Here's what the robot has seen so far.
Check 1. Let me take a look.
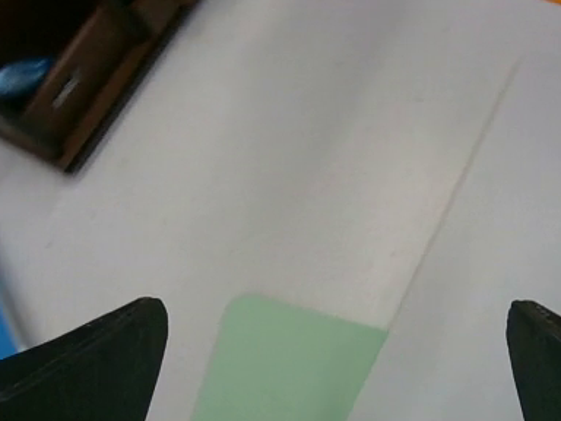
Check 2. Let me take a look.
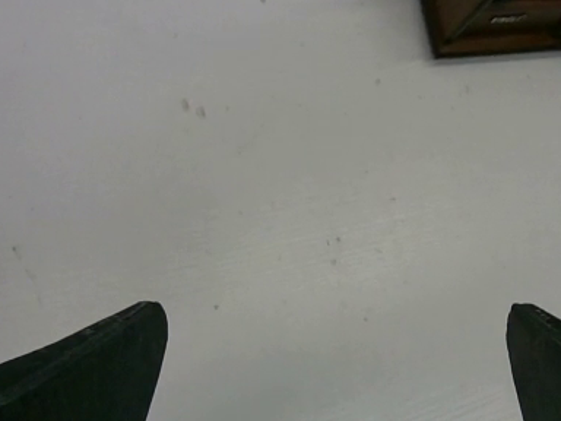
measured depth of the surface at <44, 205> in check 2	37.1 cm
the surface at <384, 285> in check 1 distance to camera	34.8 cm
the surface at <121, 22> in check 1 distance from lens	41.1 cm
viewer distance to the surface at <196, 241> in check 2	38.1 cm
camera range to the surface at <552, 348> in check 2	10.8 cm
